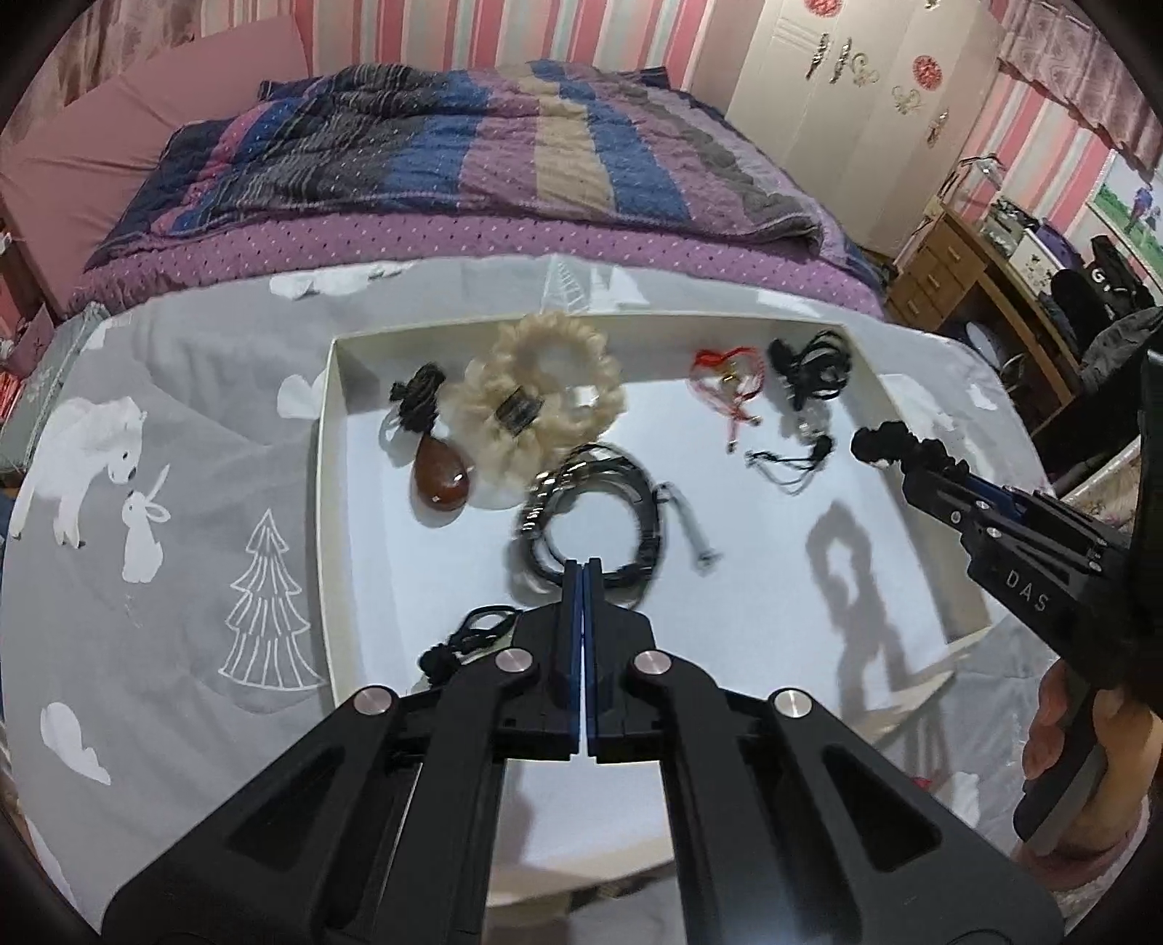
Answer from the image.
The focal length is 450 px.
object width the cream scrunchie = 0.084 m.
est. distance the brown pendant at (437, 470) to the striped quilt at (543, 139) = 1.129 m.
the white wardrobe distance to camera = 1.531 m.
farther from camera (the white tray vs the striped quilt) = The striped quilt.
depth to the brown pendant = 0.187 m.
